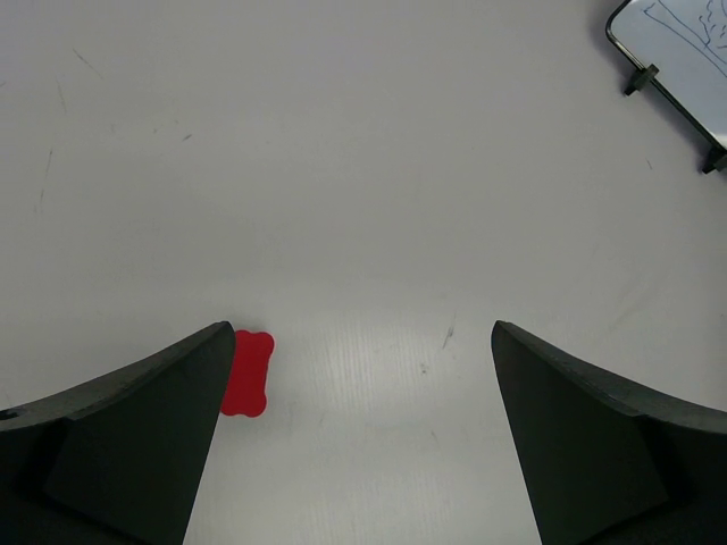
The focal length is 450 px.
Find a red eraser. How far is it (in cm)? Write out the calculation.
Location: (245, 397)
Edges: (242, 413), (253, 332)
Apparent size = √((253 - 242)² + (413 - 332)²) = 82 px
Real size ≈ 6.8 cm
Distance from the camera = focal length × real size / apparent size = 450 × 6.8 / 82 = 37.3 cm
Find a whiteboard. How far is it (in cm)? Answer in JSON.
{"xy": [677, 36], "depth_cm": 52.8}
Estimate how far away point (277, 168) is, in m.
0.434
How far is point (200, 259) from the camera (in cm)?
40.1
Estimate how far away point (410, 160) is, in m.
0.471
